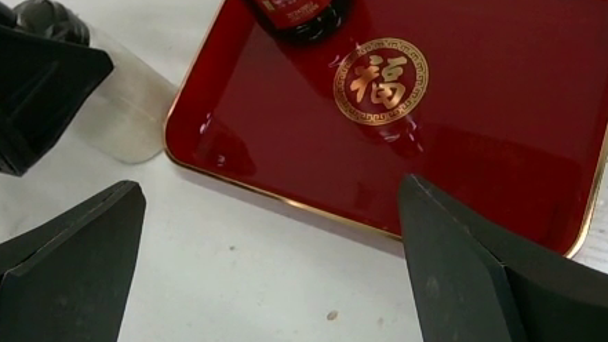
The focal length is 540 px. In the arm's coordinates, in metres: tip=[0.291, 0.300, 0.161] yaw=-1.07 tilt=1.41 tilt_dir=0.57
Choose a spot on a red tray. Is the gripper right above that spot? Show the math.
Red tray: pixel (473, 69)
Where the gripper would land: (402, 291)
Gap right in the image ≈ 0.053 m
Gap up in the image ≈ 0.108 m
Image right, in the arm's axes = (cos(yaw), sin(yaw)) = (cos(-1.07), sin(-1.07)) = (0.480, -0.877)
Image up, in the arm's axes = (-sin(yaw), cos(yaw)) = (0.877, 0.480)
Move = gap right * image right + gap up * image up = 0.053 * (0.480, -0.877) + 0.108 * (0.877, 0.480) = (0.120, 0.005) m
New position = tip + move = (0.291, 0.300) + (0.120, 0.005) = (0.411, 0.305) m
Length of the move = sqrt(0.120^2 + 0.005^2) = 0.120 m
Lined up (within 0.02 m)? 0.120 >= 0.02, so no
